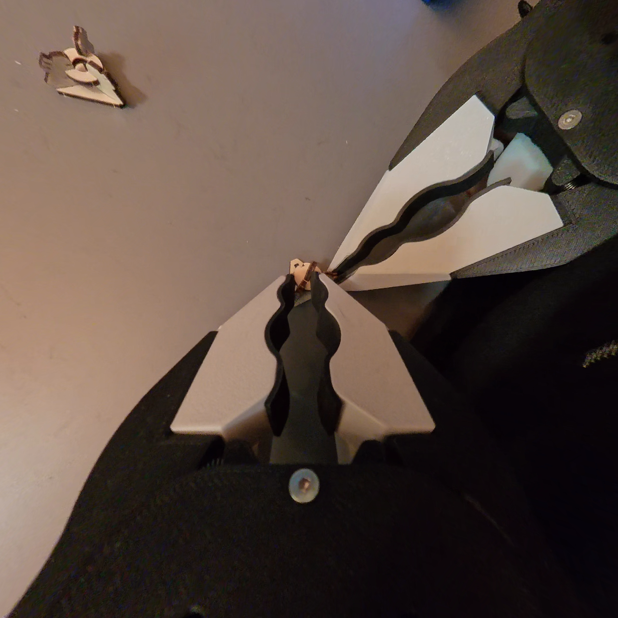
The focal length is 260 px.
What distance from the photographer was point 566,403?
12.2cm

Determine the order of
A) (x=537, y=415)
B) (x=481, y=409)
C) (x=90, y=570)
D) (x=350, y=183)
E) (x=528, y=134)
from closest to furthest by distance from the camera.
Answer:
(x=90, y=570), (x=528, y=134), (x=537, y=415), (x=481, y=409), (x=350, y=183)

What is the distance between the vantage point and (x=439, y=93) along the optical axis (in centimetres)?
11.1

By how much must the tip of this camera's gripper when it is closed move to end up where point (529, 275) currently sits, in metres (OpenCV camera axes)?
(0.132, -0.006, 0.003)

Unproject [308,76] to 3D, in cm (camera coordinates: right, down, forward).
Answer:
(0.0, -16.5, 18.4)

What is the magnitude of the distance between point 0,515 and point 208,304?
118 millimetres

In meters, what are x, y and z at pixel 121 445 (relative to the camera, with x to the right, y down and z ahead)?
(-0.044, 0.032, 0.060)

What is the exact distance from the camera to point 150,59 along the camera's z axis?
0.489 ft

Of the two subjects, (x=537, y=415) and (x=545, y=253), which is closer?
(x=545, y=253)

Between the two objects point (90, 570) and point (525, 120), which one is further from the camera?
point (525, 120)

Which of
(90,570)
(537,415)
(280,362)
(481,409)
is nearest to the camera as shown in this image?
(90,570)

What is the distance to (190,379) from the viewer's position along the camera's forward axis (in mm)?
77

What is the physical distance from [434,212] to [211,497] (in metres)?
0.220

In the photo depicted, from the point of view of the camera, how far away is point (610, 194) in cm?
8.9

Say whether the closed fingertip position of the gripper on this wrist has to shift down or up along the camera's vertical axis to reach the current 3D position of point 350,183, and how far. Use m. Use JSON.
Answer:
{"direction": "up", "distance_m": 0.075}

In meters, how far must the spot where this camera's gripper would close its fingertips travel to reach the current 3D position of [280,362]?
0.077

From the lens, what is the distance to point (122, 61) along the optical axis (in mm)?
143

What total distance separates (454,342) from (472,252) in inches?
3.71

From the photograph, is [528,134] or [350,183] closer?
[528,134]

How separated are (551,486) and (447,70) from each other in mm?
319

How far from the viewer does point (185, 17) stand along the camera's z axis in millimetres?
159

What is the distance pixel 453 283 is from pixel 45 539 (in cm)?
26.7

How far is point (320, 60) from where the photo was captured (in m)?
0.190

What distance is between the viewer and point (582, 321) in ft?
0.419

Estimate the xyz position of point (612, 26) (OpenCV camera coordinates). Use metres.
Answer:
(0.096, -0.089, 0.082)

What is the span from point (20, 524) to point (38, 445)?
0.030m

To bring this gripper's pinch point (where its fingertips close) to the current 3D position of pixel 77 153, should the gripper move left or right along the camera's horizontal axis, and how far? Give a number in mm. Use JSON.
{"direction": "left", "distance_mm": 117}
